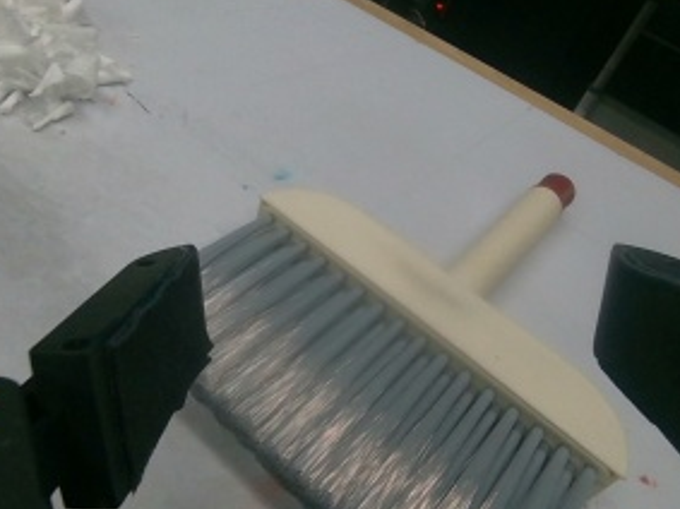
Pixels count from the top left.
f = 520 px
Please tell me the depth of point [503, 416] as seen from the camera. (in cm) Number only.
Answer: 17.2
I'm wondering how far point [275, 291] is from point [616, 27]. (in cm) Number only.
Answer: 165.0
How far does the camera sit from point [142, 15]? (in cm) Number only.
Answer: 35.0
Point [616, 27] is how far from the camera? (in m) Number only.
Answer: 1.459
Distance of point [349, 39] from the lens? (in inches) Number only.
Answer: 16.7
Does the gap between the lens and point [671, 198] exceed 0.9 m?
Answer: no
